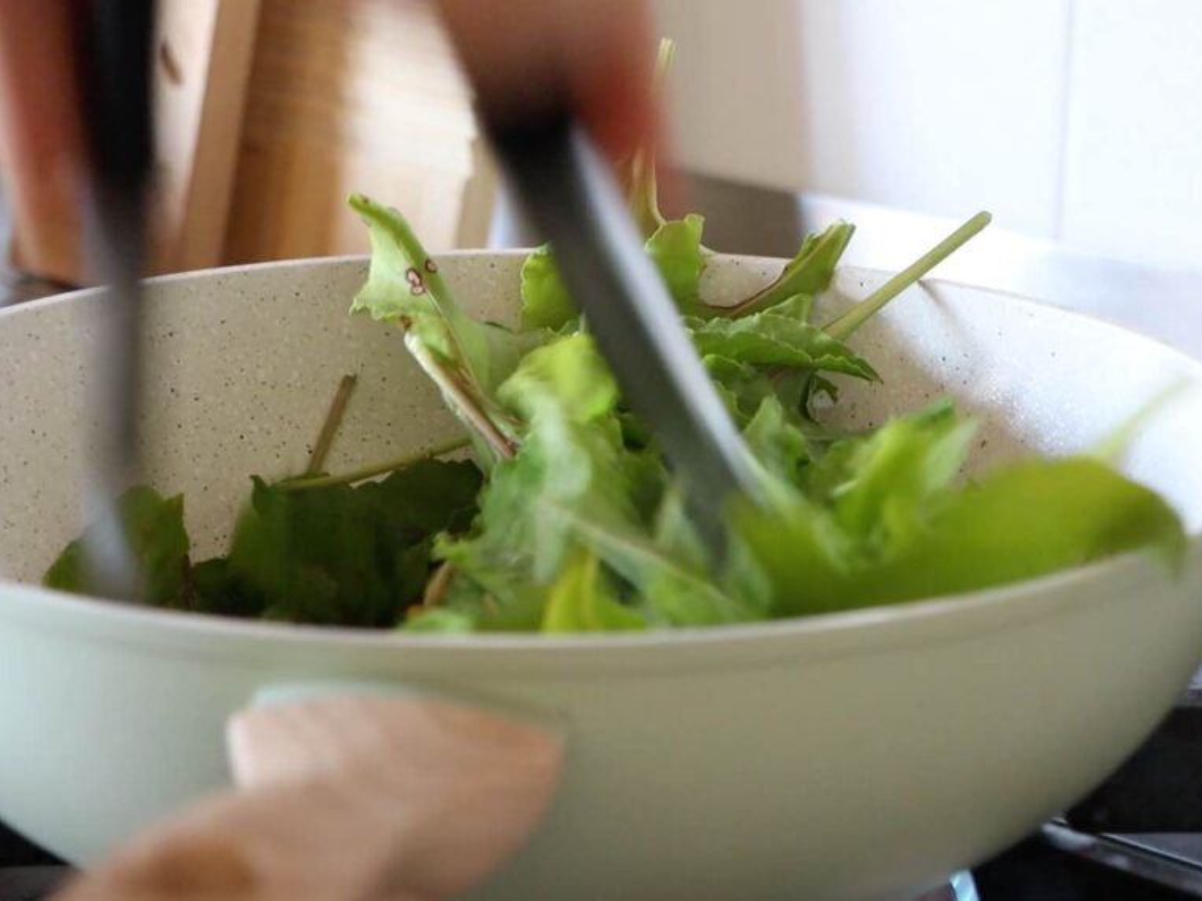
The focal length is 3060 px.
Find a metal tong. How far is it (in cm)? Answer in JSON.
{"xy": [625, 304], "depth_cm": 53.5}
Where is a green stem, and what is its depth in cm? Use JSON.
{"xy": [374, 468], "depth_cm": 72.6}
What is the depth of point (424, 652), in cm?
49.5
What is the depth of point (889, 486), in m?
0.553
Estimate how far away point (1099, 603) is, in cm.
52.6
